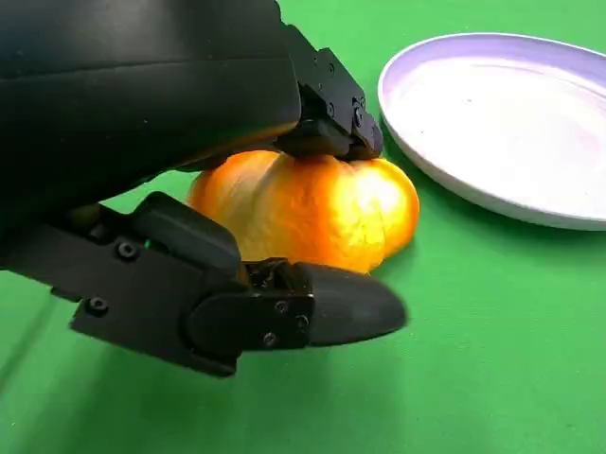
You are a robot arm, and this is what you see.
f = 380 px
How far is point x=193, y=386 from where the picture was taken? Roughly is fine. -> Maybe 0.14 m.
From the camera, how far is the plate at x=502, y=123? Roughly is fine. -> Depth: 0.24 m.
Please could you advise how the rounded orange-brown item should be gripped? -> Gently, without squeezing hard
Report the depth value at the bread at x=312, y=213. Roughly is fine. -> Roughly 0.13 m.
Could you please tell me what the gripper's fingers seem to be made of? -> Black plastic or metal
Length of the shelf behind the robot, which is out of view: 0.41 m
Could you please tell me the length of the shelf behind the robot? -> The shelf behind the robot is 0.41 m long.
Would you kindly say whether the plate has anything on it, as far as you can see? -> The visible part of the plate is empty.
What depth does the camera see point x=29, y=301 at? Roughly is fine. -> The camera is 0.16 m from point x=29, y=301.
